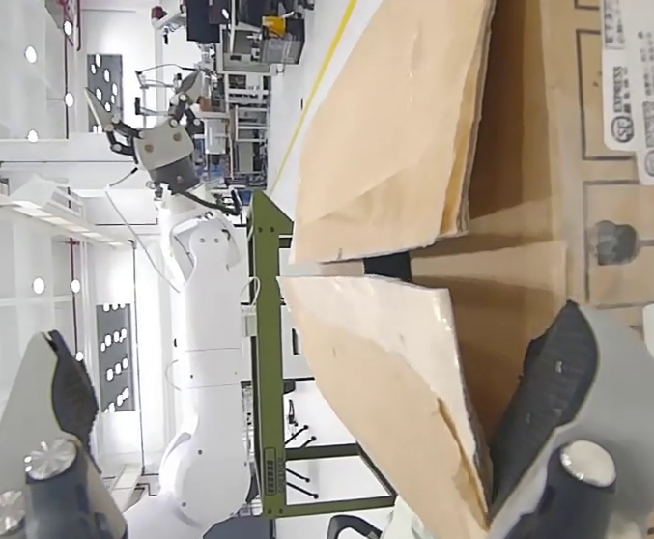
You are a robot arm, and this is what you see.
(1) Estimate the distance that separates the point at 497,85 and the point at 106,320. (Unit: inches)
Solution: 303.1
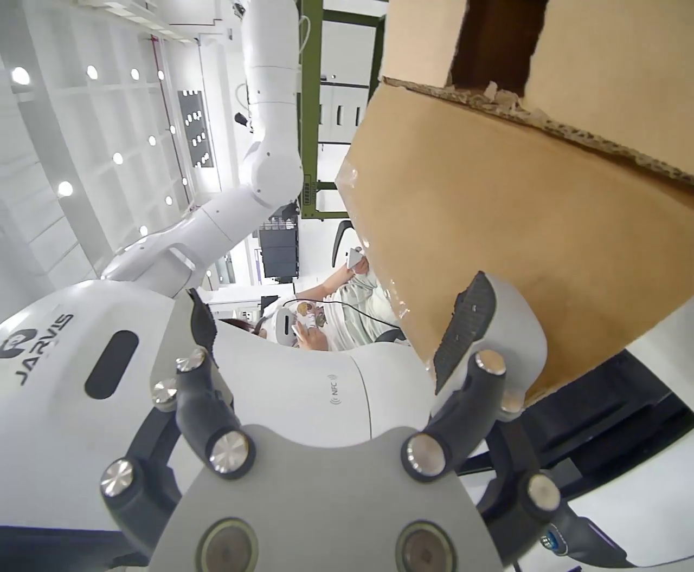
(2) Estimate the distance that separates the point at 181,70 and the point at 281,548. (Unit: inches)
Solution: 330.0
